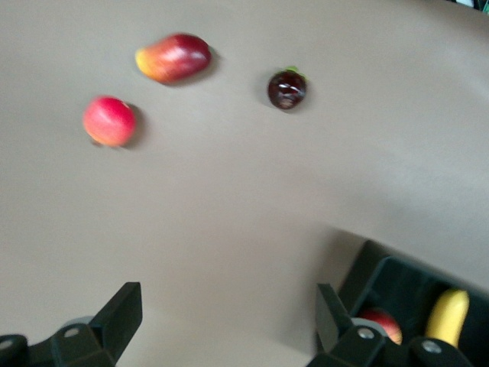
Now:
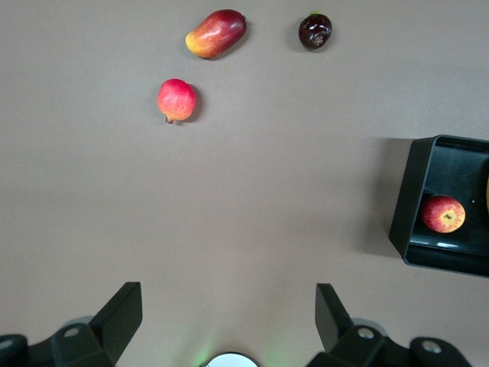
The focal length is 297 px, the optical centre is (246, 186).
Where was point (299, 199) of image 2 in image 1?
[226, 267]
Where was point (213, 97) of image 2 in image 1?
[157, 127]
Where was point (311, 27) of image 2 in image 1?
[281, 85]
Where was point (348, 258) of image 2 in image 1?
[263, 344]
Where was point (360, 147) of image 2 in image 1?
[307, 230]
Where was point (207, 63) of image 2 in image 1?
[160, 87]
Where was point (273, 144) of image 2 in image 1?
[211, 199]
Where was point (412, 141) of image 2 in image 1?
[365, 240]
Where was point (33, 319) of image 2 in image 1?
out of view
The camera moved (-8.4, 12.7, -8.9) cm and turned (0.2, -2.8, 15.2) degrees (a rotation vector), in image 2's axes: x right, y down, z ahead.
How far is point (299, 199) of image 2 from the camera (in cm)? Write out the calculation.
Match in image 1: (226, 267)
Lens distortion: small
With the camera's turn undone = (226, 267) rotated by (-0.2, 2.8, -15.2) degrees = (262, 269)
Shift in y = 269 - 199 = 70 px
Pixels from centre = 269 - 186 = 83 px
Depth = (focal length × move down - pixels from centre × move ahead) / shift = (297 × 12.7 - 83 × (-8.9)) / 70 = (3771.9 - (-738.7)) / 70 = 4510.6 / 70 = 64.4 cm
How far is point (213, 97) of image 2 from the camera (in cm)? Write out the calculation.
Match in image 1: (157, 127)
Lens distortion: small
With the camera's turn undone = (157, 127) rotated by (-0.2, 2.8, -15.2) degrees = (161, 152)
Shift in y = 152 - 97 = 55 px
Pixels from centre = 152 - 186 = -34 px
Depth = (focal length × move down - pixels from centre × move ahead) / shift = (297 × 12.7 - (-34) × (-8.9)) / 55 = (3771.9 - 302.6) / 55 = 3469.3 / 55 = 63.1 cm
